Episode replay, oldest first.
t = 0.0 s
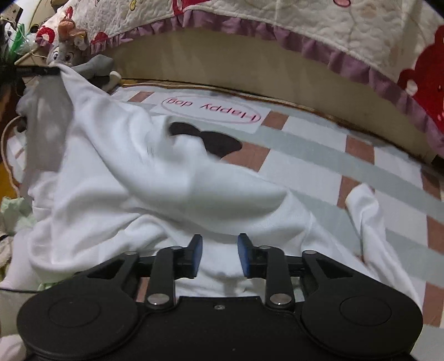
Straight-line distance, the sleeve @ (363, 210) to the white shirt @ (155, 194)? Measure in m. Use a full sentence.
The estimated distance from the white shirt @ (155, 194) to the sleeve @ (363, 210) is 0.290 metres.

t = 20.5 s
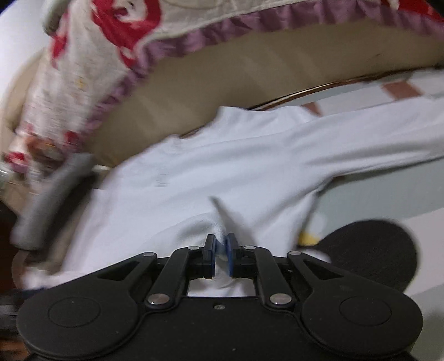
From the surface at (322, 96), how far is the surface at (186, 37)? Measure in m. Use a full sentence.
Going straight from the surface at (322, 96) to the surface at (186, 37) covers 0.261 metres.

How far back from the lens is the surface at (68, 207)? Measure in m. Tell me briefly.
The surface at (68, 207) is at a depth of 0.488 metres.

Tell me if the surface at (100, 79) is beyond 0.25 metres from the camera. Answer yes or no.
yes

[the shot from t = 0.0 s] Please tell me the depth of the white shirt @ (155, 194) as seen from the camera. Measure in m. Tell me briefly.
The white shirt @ (155, 194) is at a depth of 0.185 metres.

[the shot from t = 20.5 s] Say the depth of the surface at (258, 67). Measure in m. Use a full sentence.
Measured from the camera, the surface at (258, 67) is 0.342 metres away.

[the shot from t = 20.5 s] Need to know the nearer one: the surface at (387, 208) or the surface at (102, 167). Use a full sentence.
Of the surface at (387, 208) and the surface at (102, 167), the lower depth value goes to the surface at (387, 208).

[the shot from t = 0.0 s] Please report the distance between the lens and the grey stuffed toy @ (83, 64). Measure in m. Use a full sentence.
Looking through the camera, the grey stuffed toy @ (83, 64) is about 0.490 metres away.

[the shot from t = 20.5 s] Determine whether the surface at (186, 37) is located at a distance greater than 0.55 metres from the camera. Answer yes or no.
no

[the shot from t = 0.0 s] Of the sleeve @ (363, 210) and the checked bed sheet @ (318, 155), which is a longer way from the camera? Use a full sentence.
Of the sleeve @ (363, 210) and the checked bed sheet @ (318, 155), the more remote from the camera is the checked bed sheet.

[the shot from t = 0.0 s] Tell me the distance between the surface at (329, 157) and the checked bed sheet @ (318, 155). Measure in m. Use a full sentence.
From the surface at (329, 157) to the checked bed sheet @ (318, 155) it is 0.021 metres.

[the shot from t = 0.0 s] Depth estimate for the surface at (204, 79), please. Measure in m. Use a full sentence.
Seen from the camera, the surface at (204, 79) lies at a depth of 0.536 metres.

